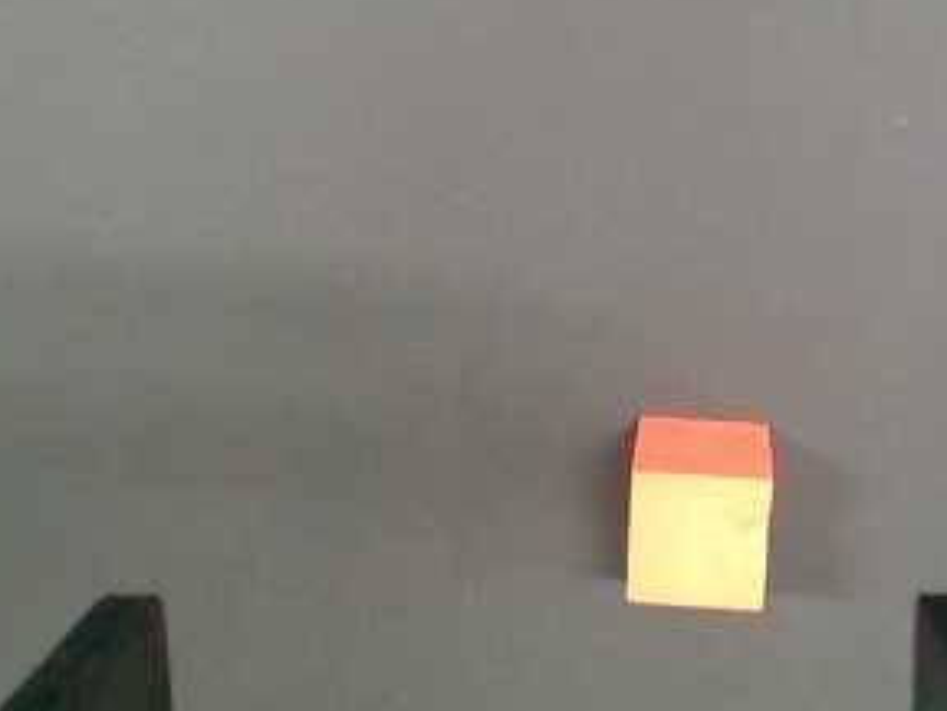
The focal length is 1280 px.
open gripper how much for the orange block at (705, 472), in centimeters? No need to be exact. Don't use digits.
Six centimetres
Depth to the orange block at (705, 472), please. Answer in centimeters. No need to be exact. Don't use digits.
Fifty-seven centimetres
